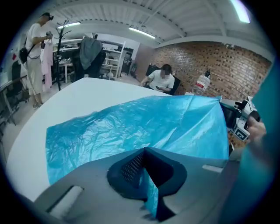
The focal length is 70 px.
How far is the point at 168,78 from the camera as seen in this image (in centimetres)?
115.1

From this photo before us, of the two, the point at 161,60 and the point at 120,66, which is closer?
the point at 161,60

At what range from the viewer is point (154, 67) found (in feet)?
6.911

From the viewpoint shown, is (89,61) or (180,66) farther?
(180,66)

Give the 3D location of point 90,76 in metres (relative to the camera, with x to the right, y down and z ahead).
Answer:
(-0.787, -0.578, 0.796)

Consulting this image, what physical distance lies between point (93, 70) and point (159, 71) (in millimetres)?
1174

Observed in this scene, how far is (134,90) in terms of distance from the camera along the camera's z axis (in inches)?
15.52

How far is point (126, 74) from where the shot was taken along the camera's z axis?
460.9 cm

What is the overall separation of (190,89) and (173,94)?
0.546m

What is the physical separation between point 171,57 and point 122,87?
2.791 metres

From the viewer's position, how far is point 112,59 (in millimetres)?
2432

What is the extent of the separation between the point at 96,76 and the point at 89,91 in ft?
3.168

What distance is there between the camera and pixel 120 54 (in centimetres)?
254.4

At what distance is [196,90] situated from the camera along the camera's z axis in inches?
40.98

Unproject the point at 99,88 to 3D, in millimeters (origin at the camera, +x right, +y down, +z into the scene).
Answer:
(-207, -125, 286)

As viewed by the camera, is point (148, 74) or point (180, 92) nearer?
point (180, 92)

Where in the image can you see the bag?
[144,127]

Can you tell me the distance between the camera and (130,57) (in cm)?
376.7
